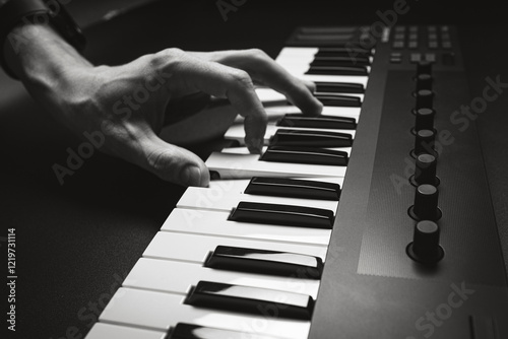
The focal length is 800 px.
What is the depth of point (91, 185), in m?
0.722
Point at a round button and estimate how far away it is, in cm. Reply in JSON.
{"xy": [426, 244], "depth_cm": 56.4}
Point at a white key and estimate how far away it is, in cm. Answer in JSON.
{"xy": [199, 272], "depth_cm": 56.9}
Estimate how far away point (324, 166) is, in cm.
69.9
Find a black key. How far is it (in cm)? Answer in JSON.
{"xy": [250, 299], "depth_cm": 53.9}
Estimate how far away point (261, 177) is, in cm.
68.3
